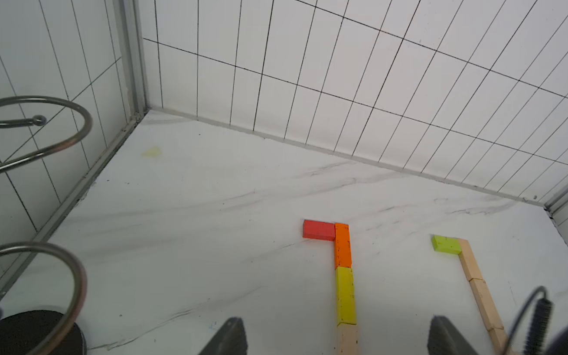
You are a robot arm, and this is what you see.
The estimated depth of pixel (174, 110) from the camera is 0.721 meters.
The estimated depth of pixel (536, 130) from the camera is 0.631 meters.
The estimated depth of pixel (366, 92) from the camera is 0.631 meters.
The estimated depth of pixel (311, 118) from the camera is 0.694 meters.
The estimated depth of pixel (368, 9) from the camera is 0.518 meters.
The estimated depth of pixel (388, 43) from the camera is 0.553 meters.
